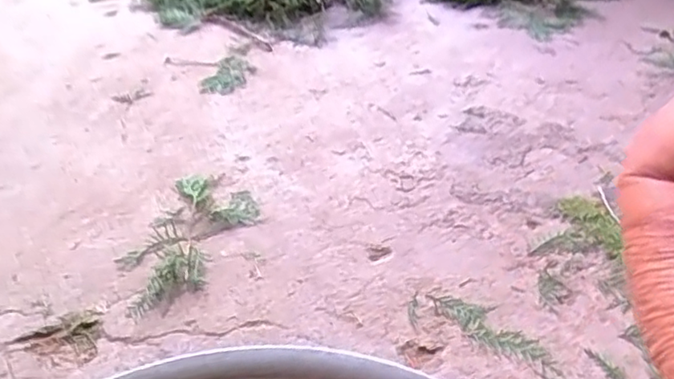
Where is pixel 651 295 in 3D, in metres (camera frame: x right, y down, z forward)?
(0.132, 0.045, 0.264)

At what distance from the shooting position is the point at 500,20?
1.195 metres

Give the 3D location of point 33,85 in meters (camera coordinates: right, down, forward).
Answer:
(-0.496, -0.170, 1.026)

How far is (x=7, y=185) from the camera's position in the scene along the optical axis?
848mm

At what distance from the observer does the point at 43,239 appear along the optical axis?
75.4 cm

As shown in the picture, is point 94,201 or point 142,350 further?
point 94,201

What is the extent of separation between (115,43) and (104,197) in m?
0.436

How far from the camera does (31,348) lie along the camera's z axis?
2.068 feet

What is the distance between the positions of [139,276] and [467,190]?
1.320 ft

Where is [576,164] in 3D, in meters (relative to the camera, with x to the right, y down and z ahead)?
(0.312, -0.033, 0.818)

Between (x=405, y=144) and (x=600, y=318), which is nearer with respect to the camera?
(x=600, y=318)

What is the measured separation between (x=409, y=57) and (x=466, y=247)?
1.544ft

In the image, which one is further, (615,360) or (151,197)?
(151,197)

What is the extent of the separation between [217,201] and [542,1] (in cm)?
79.9

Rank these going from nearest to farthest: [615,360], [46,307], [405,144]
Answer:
[615,360]
[46,307]
[405,144]

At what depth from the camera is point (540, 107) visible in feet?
3.079

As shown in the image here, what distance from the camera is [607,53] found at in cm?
107.1

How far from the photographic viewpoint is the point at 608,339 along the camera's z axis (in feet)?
1.961

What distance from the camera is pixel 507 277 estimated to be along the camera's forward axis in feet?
2.190

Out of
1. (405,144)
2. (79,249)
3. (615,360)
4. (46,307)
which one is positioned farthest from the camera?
(405,144)

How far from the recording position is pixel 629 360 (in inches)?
22.66

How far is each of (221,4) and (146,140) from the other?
42.1cm

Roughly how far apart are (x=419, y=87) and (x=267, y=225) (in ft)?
1.266
